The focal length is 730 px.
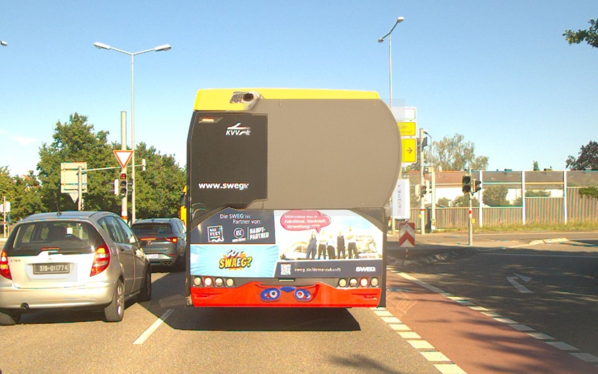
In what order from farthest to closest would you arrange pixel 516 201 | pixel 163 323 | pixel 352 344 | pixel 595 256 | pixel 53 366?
pixel 516 201
pixel 595 256
pixel 163 323
pixel 352 344
pixel 53 366

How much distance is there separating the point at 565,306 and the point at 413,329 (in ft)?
13.7

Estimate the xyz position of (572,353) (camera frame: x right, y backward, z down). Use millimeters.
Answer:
(3111, -8263, 1804)

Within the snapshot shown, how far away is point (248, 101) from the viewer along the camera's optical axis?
9.35 meters

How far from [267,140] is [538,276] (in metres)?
11.9

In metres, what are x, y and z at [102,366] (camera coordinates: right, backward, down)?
(-2.05, -7.52, 1.77)

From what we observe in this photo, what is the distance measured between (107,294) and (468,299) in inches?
268

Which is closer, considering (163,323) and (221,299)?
(221,299)

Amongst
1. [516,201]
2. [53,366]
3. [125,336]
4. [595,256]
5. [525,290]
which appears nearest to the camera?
[53,366]

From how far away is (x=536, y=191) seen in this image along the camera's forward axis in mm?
66048

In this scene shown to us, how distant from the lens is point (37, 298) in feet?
33.0

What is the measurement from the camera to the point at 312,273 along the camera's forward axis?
899 cm

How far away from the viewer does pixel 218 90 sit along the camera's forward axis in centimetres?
916

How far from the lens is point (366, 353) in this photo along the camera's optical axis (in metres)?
8.17

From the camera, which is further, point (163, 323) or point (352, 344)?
point (163, 323)

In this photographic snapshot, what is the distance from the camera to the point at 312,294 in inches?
355

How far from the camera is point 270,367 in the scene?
26.9ft

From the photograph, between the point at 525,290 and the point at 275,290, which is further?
the point at 525,290

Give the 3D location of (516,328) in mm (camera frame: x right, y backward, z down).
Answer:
(3024, -10084, 1868)

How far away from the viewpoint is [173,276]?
18422 mm

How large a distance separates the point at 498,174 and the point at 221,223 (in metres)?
59.9

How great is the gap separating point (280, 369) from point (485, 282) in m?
9.33

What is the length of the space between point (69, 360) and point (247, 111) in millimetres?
3490
